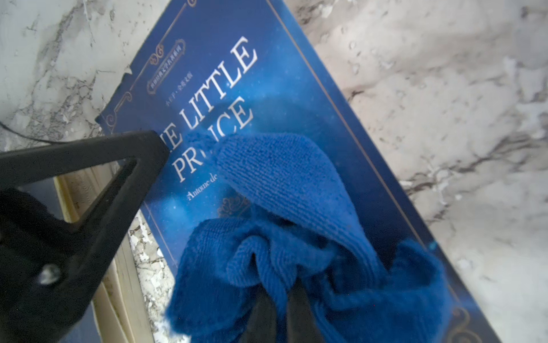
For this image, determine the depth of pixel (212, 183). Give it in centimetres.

Pixel (212, 183) lies at roughly 12.2 centimetres from the camera.

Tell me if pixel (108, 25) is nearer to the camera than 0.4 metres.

yes

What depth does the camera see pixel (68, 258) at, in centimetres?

Relative to the camera, pixel (68, 258) sits at a depth of 8.2 centimetres.

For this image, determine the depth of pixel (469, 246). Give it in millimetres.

The depth of pixel (469, 246) is 84 millimetres.

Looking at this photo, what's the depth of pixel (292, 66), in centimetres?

Measured from the camera, pixel (292, 66) is 10.0 centimetres away.

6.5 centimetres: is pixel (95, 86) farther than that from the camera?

yes

